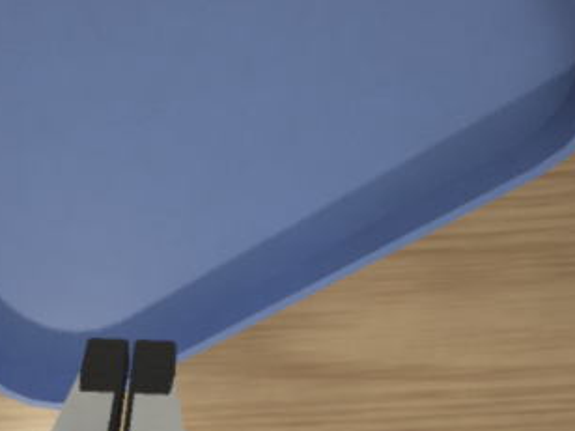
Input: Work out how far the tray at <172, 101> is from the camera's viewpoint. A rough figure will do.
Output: roughly 0.25 metres
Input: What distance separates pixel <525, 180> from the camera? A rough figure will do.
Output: roughly 0.26 metres
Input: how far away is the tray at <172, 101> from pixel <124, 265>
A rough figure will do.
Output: roughly 0.08 metres
